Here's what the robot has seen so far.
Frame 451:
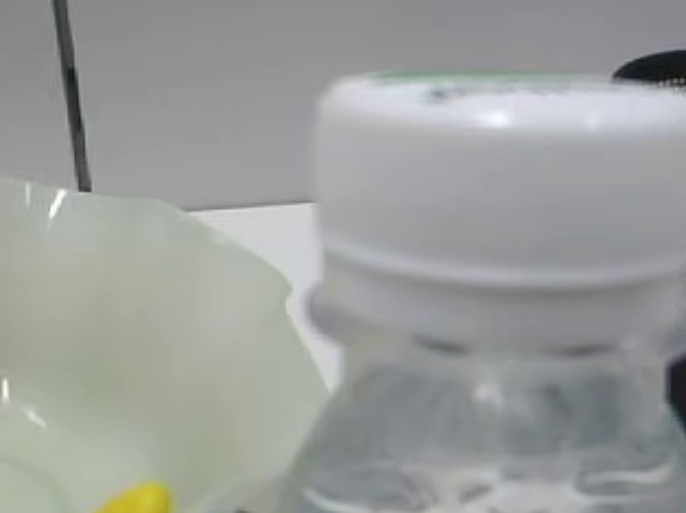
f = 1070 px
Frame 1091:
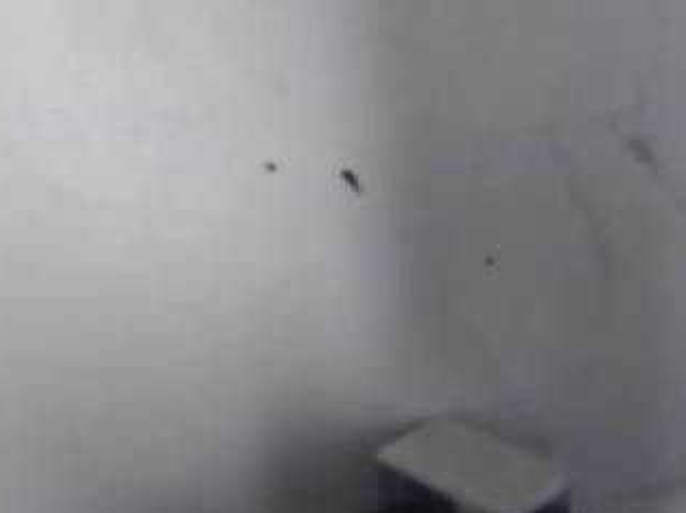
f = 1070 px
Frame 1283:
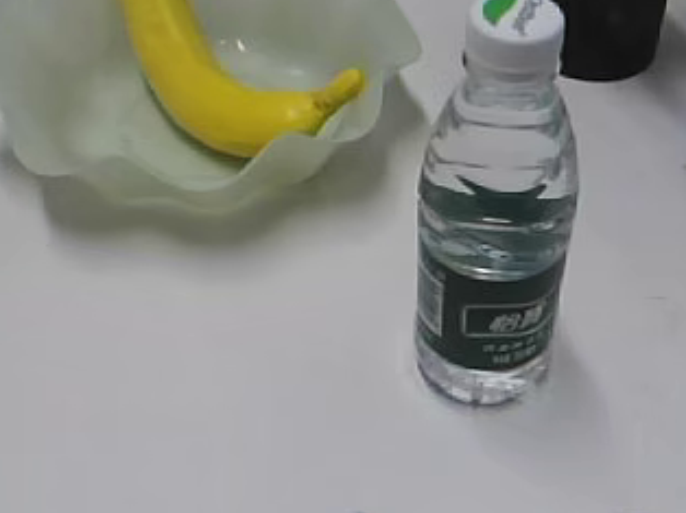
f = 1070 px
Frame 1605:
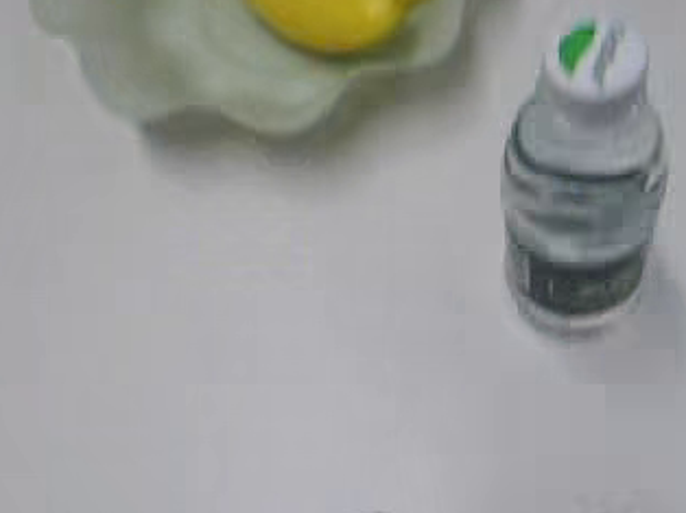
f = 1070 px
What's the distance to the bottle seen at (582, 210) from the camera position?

The camera is 13.9 inches from the bottle seen at (582, 210).

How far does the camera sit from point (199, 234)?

Approximately 19.8 inches.

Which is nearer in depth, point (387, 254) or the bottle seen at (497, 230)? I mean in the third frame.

Should be the bottle seen at (497, 230).

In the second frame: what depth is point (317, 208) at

Around 4.5 inches.

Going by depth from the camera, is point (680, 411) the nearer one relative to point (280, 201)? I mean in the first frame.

Yes

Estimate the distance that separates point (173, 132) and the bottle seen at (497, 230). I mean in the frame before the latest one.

Somewhere around 9.8 inches.

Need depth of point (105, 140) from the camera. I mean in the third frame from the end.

Somewhere near 4.4 inches.

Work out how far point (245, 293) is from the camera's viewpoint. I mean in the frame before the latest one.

Its depth is about 19.5 inches.

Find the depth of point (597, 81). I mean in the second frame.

Maybe 4.3 inches.

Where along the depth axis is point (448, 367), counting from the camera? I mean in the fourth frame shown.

17.9 inches.

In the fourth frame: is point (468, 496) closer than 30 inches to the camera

Yes

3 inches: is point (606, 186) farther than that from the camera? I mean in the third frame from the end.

Yes

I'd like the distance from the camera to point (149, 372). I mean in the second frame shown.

About 4.8 inches from the camera.

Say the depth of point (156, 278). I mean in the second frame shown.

Looks like 4.7 inches.

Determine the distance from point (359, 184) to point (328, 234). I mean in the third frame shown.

Estimated: 1.6 inches.

